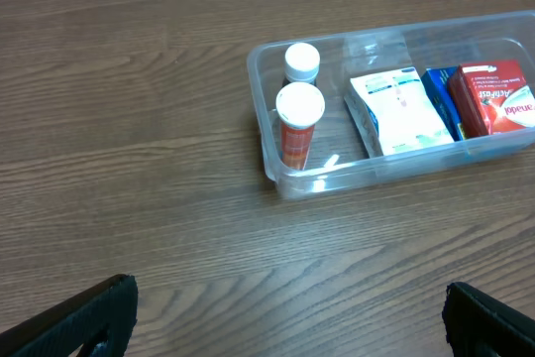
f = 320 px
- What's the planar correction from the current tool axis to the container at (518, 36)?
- Needs 0.248 m to the right and 0.059 m up to point at the container at (518, 36).
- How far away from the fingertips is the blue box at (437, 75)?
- About 0.362 m.
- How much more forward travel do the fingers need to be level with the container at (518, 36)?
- About 0.309 m, forward only.
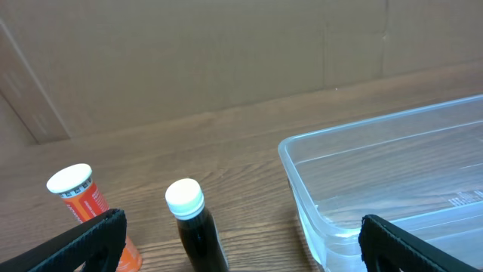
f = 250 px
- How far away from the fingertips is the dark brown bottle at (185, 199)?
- About 0.111 m.
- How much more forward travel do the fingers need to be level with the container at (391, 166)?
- About 0.182 m, forward only.
